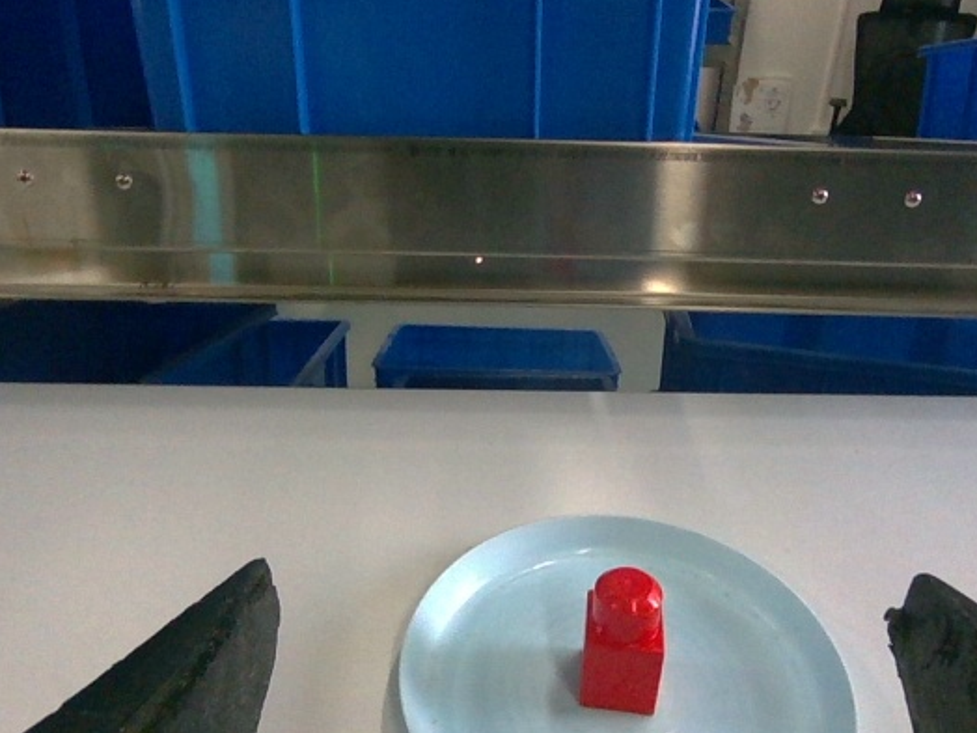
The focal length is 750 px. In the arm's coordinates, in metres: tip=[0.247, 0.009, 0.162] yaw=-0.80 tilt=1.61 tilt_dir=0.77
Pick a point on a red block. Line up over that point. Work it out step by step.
Red block: at (623, 640)
Going straight down, the gripper lands: below the picture
Offset right in the picture ≈ 0.032 m
Offset up in the picture ≈ 0.138 m
Picture right, in the arm's axes = (cos(yaw), sin(yaw)) = (cos(-0.80), sin(-0.80)) = (0.697, -0.717)
Picture up, in the arm's axes = (-sin(yaw), cos(yaw)) = (0.717, 0.697)
Move = offset right × picture right + offset up × picture up = 0.032 × (0.697, -0.717) + 0.138 × (0.717, 0.697) = (0.121, 0.073) m
Target = tip + move = (0.247, 0.009) + (0.121, 0.073) = (0.368, 0.082) m
Length of the move = √(0.121² + 0.073²) = 0.141 m
Lined up to begin with (within 0.02 m)? 0.141 ≥ 0.02, so no
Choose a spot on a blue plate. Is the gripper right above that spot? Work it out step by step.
Blue plate: at (748, 705)
Going straight down, the gripper lands: below the picture
Offset right in the picture ≈ 0.087 m
Offset up in the picture ≈ 0.138 m
Picture right, in the arm's axes = (cos(yaw), sin(yaw)) = (cos(-0.80), sin(-0.80)) = (0.697, -0.717)
Picture up, in the arm's axes = (-sin(yaw), cos(yaw)) = (0.717, 0.697)
Move = offset right × picture right + offset up × picture up = 0.087 × (0.697, -0.717) + 0.138 × (0.717, 0.697) = (0.160, 0.034) m
Target = tip + move = (0.247, 0.009) + (0.160, 0.034) = (0.407, 0.043) m
Length of the move = √(0.160² + 0.034²) = 0.164 m
Lined up (within 0.02 m)? 0.164 ≥ 0.02, so no
